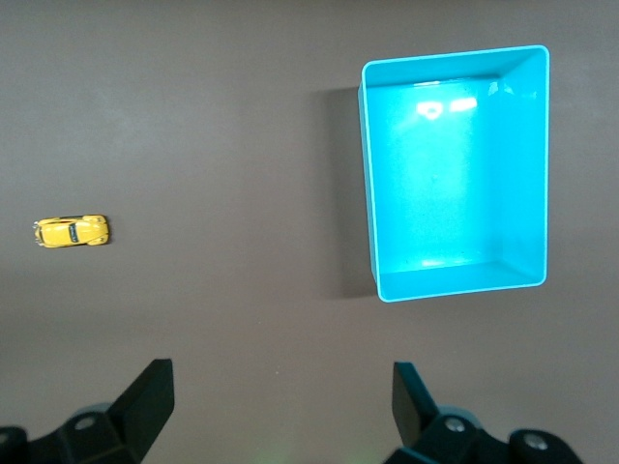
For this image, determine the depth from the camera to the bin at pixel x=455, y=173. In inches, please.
23.6 in.
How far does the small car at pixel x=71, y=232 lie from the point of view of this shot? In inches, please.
22.2 in.
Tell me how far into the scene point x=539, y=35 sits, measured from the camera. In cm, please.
56.5 cm.
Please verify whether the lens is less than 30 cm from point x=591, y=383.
No.
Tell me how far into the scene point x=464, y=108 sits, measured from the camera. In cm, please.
58.2 cm.
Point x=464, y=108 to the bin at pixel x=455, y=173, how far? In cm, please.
10.1 cm.
